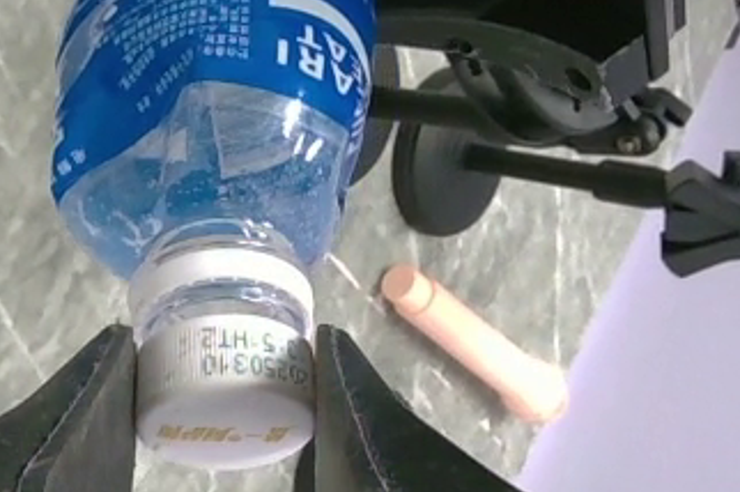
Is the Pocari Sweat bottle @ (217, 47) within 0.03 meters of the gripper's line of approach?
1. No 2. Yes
2.

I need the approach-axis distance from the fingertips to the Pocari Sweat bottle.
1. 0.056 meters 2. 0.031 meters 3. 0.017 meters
1.

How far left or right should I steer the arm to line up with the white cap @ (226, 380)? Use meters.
Right by 0.001 meters.

